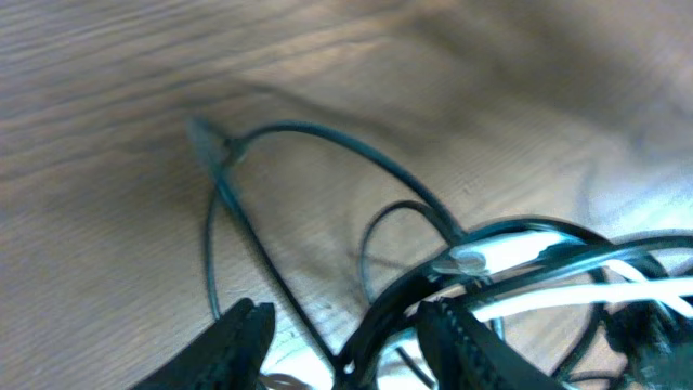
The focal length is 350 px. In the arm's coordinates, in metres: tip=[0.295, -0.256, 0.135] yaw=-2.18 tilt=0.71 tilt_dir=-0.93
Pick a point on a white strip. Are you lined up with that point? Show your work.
White strip: pixel (614, 293)
Where the gripper would land if lowered straight down: (290, 290)
Error right in the image: about 0.079 m
Error up in the image: about 0.007 m
Image right, in the arm's axes = (cos(yaw), sin(yaw)) = (cos(-2.18), sin(-2.18)) = (-0.572, -0.820)
Image up, in the arm's axes = (-sin(yaw), cos(yaw)) = (0.820, -0.572)
Move = error right * image right + error up * image up = 0.079 * (-0.572, -0.820) + 0.007 * (0.820, -0.572) = (-0.039, -0.069) m
New position = tip + move = (0.295, -0.256) + (-0.039, -0.069) = (0.256, -0.325) m
Length of the move = sqrt((-0.039)^2 + (-0.069)^2) = 0.079 m
Lined up (within 0.02 m)? 0.079 >= 0.02, so no
